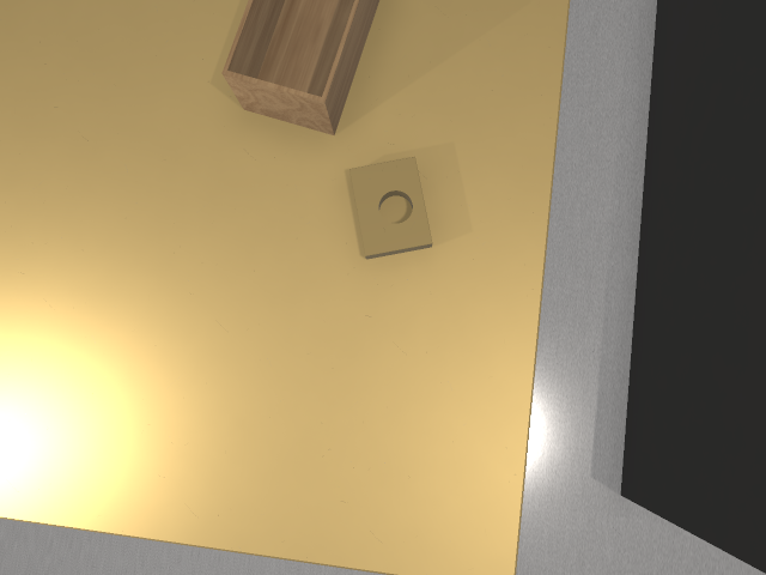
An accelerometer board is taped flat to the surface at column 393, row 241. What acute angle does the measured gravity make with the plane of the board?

90°.

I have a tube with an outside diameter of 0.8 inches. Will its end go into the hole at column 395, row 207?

Yes.

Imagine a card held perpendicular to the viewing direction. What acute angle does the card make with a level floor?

8°.

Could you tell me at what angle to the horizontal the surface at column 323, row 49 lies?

0°.

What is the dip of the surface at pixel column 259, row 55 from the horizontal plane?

88°.

